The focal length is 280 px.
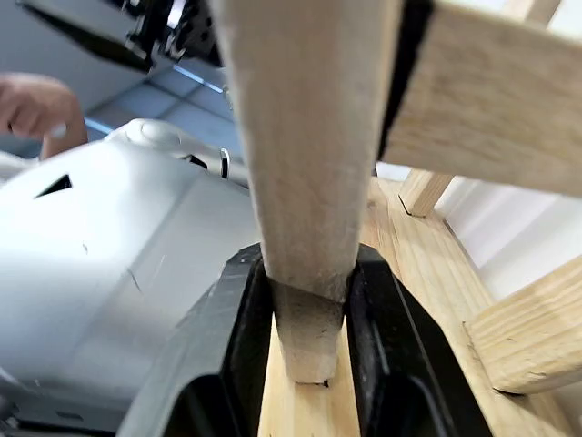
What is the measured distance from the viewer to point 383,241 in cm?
23.7

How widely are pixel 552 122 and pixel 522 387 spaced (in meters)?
0.15

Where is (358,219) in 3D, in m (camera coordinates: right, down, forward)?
(0.013, -0.003, 0.059)

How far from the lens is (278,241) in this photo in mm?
62

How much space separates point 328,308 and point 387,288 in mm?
19

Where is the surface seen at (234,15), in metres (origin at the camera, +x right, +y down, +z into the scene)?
(-0.009, -0.030, 0.038)

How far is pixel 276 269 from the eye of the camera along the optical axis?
6.7 centimetres

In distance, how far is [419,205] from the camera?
0.28 meters

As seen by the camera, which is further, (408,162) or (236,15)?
(408,162)

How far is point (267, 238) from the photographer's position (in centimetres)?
6.2

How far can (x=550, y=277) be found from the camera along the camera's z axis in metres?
0.14

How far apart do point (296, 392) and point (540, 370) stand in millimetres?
118

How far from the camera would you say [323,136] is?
1.90 inches

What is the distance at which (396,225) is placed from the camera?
26.2cm

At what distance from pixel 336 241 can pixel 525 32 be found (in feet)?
0.15

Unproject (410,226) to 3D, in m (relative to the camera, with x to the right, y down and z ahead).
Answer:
(0.110, -0.005, 0.267)

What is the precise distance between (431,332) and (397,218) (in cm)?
22.6

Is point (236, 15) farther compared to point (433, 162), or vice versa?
point (433, 162)

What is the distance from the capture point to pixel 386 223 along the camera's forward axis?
0.26 m

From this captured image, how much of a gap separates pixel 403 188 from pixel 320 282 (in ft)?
0.90
